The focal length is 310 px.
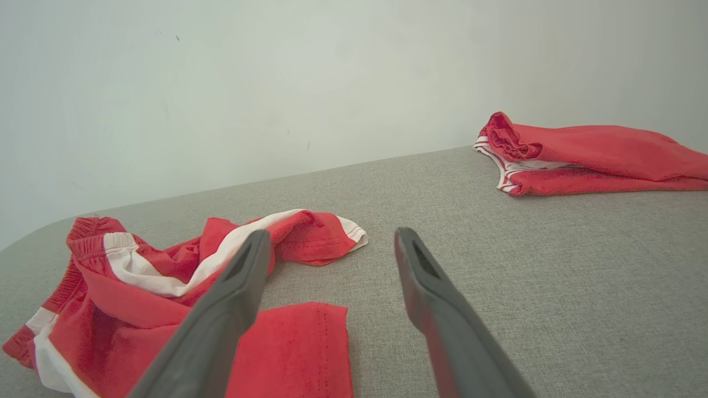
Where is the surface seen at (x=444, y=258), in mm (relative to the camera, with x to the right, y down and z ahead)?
(75, 49, 259)

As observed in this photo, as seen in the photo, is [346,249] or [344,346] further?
[346,249]

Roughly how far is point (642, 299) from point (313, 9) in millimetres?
594

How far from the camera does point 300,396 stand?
157mm

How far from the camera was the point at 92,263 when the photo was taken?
0.723ft

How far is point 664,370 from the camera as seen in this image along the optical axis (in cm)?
16.0

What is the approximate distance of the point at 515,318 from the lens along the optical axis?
20.3 cm

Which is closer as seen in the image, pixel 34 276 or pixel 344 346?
pixel 344 346

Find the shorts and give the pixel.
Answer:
(189, 302)

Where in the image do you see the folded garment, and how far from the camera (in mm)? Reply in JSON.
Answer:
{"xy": [597, 155], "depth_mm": 312}

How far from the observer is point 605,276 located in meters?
0.221

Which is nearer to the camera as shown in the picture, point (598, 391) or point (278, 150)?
point (598, 391)

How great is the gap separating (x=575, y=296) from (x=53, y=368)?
364 millimetres

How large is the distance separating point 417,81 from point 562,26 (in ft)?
0.841

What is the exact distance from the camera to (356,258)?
27.5 cm

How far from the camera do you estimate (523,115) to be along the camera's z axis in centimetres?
62.3

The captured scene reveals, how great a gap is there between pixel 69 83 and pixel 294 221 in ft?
2.279

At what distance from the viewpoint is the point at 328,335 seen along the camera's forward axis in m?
0.171

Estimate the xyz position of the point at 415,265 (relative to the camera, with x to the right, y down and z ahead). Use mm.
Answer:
(18, 20, 92)
